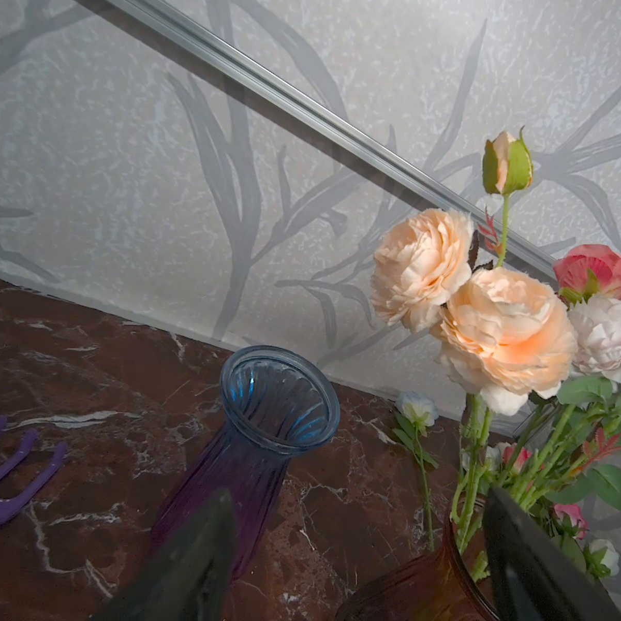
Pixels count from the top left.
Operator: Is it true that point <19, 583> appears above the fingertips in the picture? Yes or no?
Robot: No.
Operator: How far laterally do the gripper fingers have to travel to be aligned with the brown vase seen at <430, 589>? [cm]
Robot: Right 5.9 cm.
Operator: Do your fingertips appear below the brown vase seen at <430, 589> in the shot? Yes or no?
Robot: No.
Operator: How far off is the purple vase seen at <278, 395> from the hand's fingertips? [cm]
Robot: 23.6 cm.
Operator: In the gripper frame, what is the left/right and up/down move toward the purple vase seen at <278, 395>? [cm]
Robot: Left 7.2 cm; down 12.2 cm.
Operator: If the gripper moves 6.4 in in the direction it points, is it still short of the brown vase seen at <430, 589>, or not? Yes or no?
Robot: No.
